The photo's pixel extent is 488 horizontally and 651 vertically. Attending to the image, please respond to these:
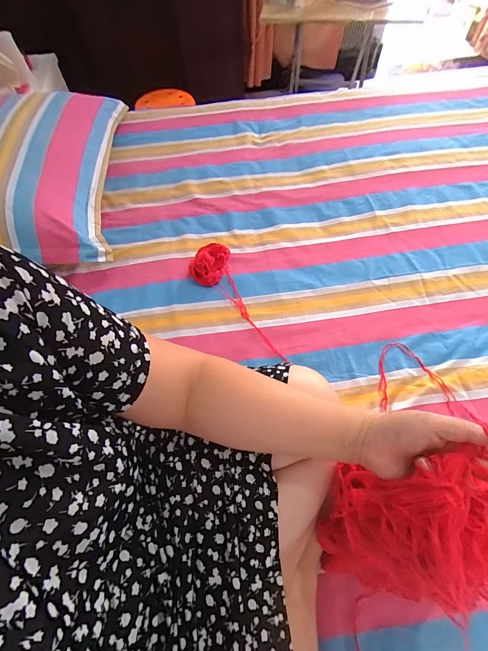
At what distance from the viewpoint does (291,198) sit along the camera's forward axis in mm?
818

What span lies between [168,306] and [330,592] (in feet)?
1.783

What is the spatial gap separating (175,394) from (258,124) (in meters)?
0.954

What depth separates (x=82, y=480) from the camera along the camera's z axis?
24.8cm

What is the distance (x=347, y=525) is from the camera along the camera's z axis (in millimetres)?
339

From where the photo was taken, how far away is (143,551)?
0.319m

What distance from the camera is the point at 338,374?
1.879 ft

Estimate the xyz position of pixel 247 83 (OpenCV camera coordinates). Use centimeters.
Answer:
(2.0, -146.2, 186.0)

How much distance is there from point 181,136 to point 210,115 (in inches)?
5.25

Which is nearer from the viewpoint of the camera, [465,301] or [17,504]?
[17,504]

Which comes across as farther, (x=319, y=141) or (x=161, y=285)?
(x=319, y=141)

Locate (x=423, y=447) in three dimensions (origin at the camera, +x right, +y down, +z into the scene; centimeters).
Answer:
(16.5, 11.2, 28.4)

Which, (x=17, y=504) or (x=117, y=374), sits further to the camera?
(x=117, y=374)

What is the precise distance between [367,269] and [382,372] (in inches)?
9.32

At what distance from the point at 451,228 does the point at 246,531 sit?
0.772 m

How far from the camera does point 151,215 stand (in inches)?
32.03

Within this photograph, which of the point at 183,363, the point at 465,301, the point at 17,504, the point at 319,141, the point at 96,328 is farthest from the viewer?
the point at 319,141

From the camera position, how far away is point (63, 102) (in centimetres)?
92.0

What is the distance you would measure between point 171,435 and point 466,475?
31.0 centimetres

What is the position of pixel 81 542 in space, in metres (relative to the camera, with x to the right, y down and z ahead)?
(-0.129, 0.171, 0.244)

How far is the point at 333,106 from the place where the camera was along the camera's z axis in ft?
3.226

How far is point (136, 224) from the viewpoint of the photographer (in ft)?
2.614

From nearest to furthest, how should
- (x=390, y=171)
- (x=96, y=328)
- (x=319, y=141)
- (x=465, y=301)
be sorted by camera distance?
(x=96, y=328) < (x=465, y=301) < (x=390, y=171) < (x=319, y=141)
